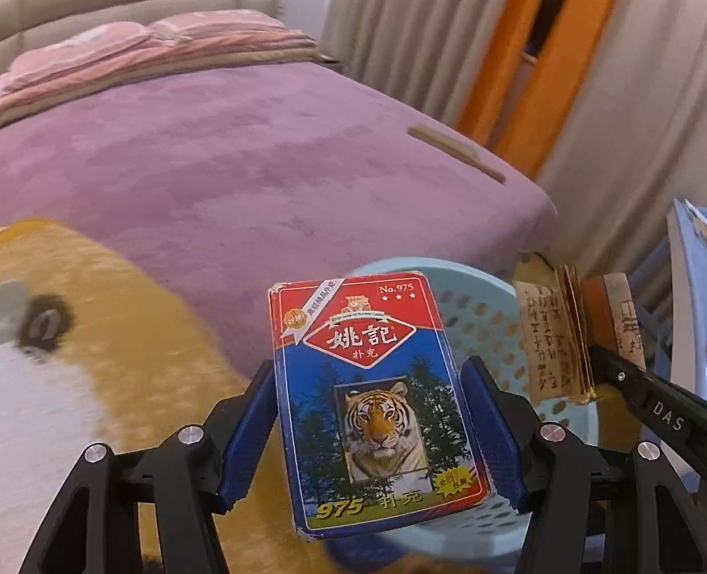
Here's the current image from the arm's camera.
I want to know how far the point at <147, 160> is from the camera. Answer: around 64.2 cm
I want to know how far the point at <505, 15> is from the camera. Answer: around 118.1 cm
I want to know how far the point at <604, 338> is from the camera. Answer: around 16.5 cm
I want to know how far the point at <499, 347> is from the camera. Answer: around 35.5 cm
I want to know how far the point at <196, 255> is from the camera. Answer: around 49.2 cm
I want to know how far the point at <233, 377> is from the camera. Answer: around 18.7 cm
